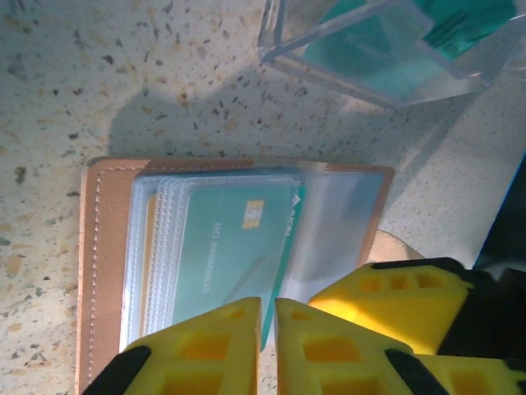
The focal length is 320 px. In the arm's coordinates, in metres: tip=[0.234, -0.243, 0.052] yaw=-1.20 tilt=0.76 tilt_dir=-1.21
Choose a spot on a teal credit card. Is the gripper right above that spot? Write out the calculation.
Teal credit card: at (231, 248)
Going straight down, the gripper lands at: (211, 267)
Gap right in the picture: about 0.009 m
Gap up in the picture: about 0.004 m
Picture right, in the arm's axes = (cos(yaw), sin(yaw)) = (cos(-1.20), sin(-1.20)) = (0.362, -0.932)
Picture up, in the arm's axes = (-sin(yaw), cos(yaw)) = (0.932, 0.362)
Move = gap right * picture right + gap up * picture up = 0.009 * (0.362, -0.932) + 0.004 * (0.932, 0.362) = (0.007, -0.007) m
New position = tip + move = (0.234, -0.243) + (0.007, -0.007) = (0.241, -0.250) m
Length of the move = sqrt(0.007^2 + (-0.007)^2) = 0.010 m
Lined up (within 0.02 m)? 0.010 < 0.02, so yes
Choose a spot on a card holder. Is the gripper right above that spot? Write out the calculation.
Card holder: at (103, 248)
Going straight down, the gripper lands at: (211, 267)
Gap right in the picture: about -0.030 m
Gap up in the picture: about 0.018 m
Picture right, in the arm's axes = (cos(yaw), sin(yaw)) = (cos(-1.20), sin(-1.20)) = (0.362, -0.932)
Picture up, in the arm's axes = (-sin(yaw), cos(yaw)) = (0.932, 0.362)
Move = gap right * picture right + gap up * picture up = -0.030 * (0.362, -0.932) + 0.018 * (0.932, 0.362) = (0.006, 0.034) m
New position = tip + move = (0.234, -0.243) + (0.006, 0.034) = (0.240, -0.209) m
Length of the move = sqrt(0.006^2 + 0.034^2) = 0.035 m
Lined up (within 0.02 m)? 0.035 >= 0.02, so no
